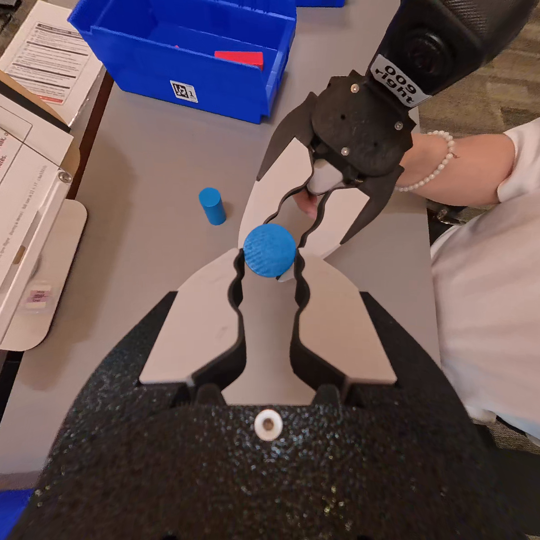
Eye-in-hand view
Question: Give me the range from the camera to the spot at (x=532, y=427). Roughly is fine.
Answer: about 11 inches

Question: What's the range from the camera to the spot at (x=39, y=0)? Roughly is fine.
Answer: about 18 inches

Question: For the spot at (x=209, y=16) and the spot at (x=87, y=278), which is farther from the camera?
Answer: the spot at (x=209, y=16)

